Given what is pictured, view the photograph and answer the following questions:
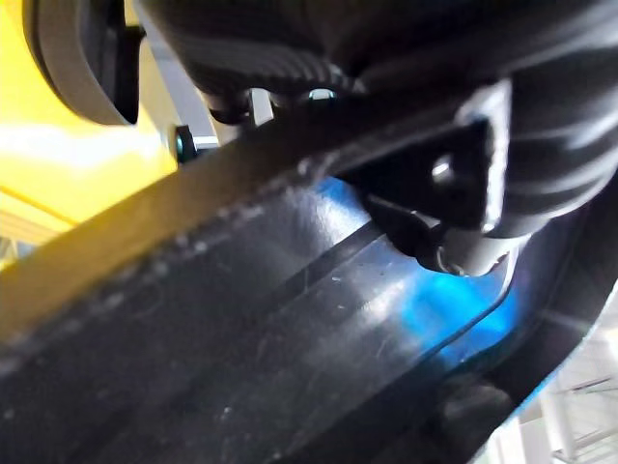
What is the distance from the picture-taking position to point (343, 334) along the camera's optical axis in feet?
0.48

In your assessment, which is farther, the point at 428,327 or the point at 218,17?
the point at 428,327

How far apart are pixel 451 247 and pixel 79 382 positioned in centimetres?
11.9

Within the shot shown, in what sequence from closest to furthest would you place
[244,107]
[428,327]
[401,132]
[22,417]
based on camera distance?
[401,132] → [22,417] → [244,107] → [428,327]

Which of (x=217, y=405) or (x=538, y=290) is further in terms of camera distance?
(x=538, y=290)

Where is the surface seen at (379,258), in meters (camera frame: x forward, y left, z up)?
(0.133, -0.028, -0.003)

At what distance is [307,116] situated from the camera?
62 mm

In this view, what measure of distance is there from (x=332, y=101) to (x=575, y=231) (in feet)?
0.57

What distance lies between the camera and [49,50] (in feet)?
0.83

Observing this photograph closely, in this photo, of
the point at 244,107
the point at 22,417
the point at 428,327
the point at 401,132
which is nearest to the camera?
the point at 401,132

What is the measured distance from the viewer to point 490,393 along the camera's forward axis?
189 millimetres

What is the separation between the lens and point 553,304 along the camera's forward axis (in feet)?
0.64

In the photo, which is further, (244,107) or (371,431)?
(371,431)

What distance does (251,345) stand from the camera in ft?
0.41

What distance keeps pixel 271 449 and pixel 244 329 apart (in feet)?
0.24

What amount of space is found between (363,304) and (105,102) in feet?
1.09

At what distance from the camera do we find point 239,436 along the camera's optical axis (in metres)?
0.14

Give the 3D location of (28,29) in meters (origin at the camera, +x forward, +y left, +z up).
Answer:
(0.235, 0.229, 0.177)

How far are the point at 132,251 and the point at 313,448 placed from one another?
0.512 ft

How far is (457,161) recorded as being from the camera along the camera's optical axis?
6.3 centimetres

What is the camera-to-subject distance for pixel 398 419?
0.18 metres

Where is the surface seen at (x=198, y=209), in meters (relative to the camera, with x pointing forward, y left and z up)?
(0.050, 0.019, 0.007)

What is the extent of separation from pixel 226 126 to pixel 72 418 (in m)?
0.11
